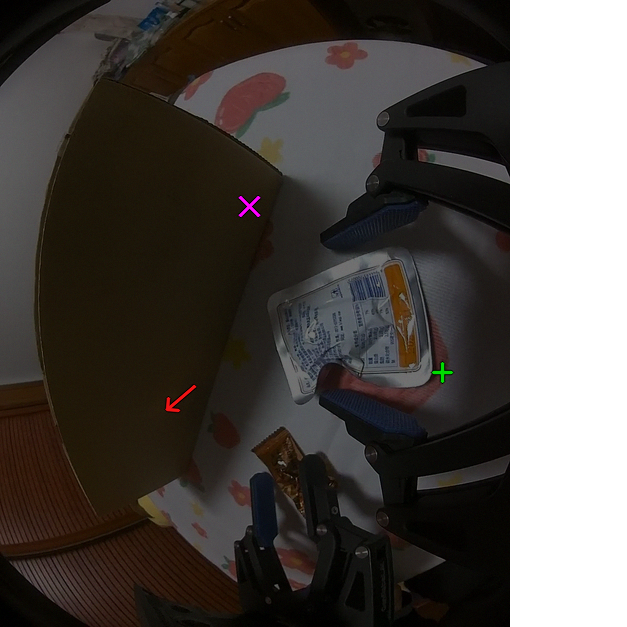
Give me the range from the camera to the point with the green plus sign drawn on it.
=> Approximately 9.1 cm.
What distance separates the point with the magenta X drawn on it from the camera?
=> Approximately 12.4 cm.
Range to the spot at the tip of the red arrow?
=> Approximately 14.9 cm.
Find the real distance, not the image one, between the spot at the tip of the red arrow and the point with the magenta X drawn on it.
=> Approximately 13.9 cm.
